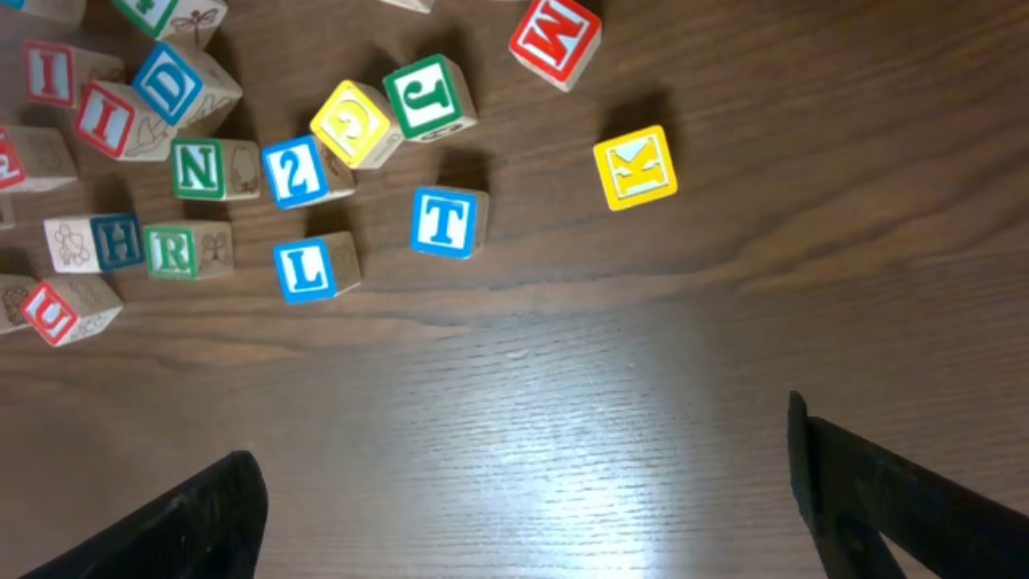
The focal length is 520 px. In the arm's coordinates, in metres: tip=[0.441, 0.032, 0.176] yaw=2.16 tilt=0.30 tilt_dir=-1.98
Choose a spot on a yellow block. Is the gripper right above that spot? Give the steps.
Yellow block: pixel (634, 158)
Spot straight below the gripper: (570, 293)
Gap right in the picture: about 0.028 m
Gap up in the picture: about 0.067 m
Picture right, in the arm's axes = (cos(yaw), sin(yaw)) = (cos(2.16), sin(2.16)) = (-0.556, 0.831)
Picture up, in the arm's axes = (-sin(yaw), cos(yaw)) = (-0.831, -0.556)
Move = gap right * picture right + gap up * picture up = 0.028 * (-0.556, 0.831) + 0.067 * (-0.831, -0.556) = (-0.071, -0.014) m
New position = tip + move = (0.441, 0.032) + (-0.071, -0.014) = (0.370, 0.018) m
Length of the move = sqrt((-0.071)^2 + (-0.014)^2) = 0.072 m
Lined up (within 0.02 m)? 0.072 >= 0.02, so no
